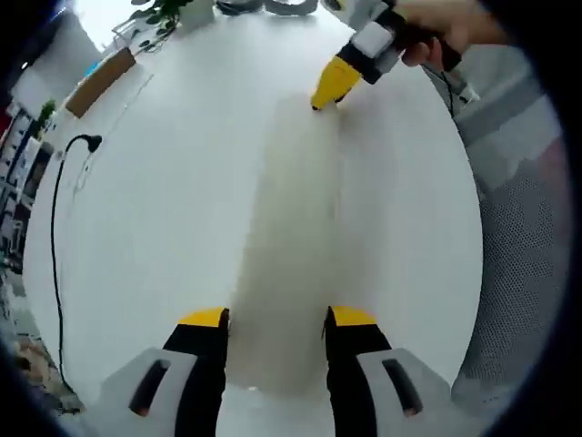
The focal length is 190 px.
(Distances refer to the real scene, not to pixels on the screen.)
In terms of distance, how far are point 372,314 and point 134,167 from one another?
0.286 m

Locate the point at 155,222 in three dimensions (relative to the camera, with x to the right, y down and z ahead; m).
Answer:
(-0.120, 0.002, 0.151)

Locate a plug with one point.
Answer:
(94, 143)

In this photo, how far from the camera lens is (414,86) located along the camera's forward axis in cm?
19.6

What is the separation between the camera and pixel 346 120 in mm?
172

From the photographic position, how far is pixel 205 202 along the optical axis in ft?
0.502

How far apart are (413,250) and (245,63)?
32.9cm

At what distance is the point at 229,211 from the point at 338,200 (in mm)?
86

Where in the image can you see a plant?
(168,12)

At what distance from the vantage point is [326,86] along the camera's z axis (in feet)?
0.414

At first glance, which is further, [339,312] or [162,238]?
[162,238]

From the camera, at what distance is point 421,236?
0.136m

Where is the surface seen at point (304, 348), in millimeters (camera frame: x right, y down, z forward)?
(12, 76, 96)

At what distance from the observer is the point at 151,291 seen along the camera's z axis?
13.2 centimetres

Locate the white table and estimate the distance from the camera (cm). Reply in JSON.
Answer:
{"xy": [155, 228], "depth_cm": 14.9}

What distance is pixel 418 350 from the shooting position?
4.18 inches

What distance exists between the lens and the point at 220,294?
130mm

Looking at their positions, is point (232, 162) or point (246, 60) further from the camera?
point (246, 60)

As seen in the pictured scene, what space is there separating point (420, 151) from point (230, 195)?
0.199 m

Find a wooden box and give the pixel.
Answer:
(102, 76)

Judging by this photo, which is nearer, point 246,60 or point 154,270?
point 154,270
